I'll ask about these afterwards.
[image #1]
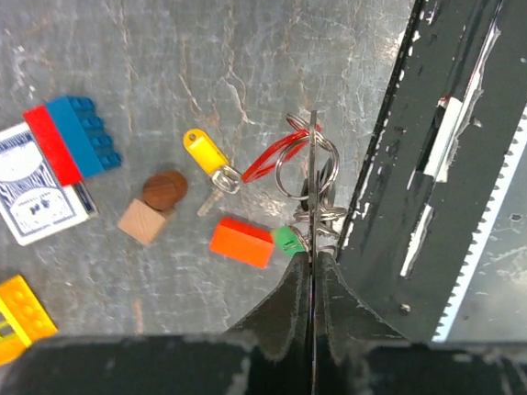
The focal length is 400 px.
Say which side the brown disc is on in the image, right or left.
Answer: left
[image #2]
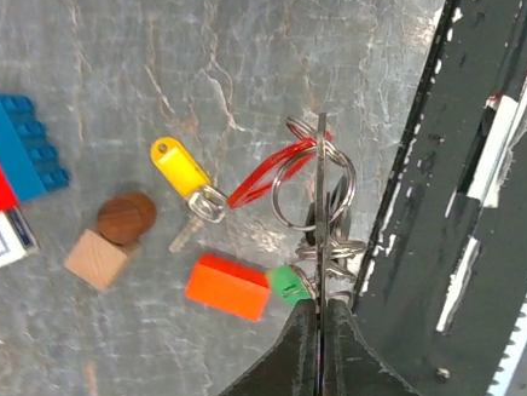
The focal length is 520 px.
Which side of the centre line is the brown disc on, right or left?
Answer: left
